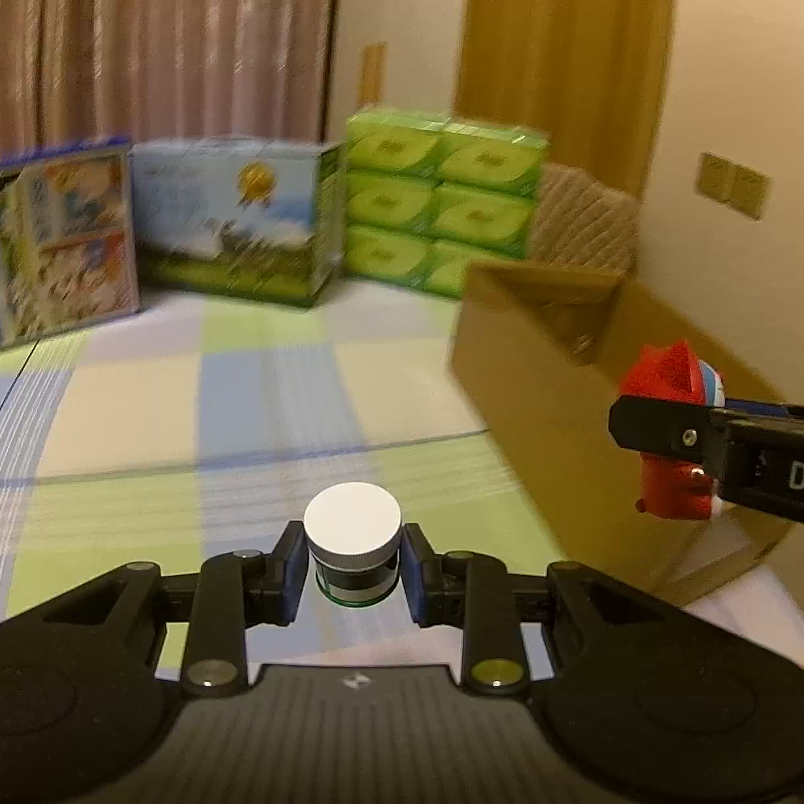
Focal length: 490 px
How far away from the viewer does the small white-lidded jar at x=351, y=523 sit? Approximately 13.5 cm.
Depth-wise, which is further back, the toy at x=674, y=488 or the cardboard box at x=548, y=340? the cardboard box
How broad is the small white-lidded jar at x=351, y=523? Somewhere near 2.5 cm.
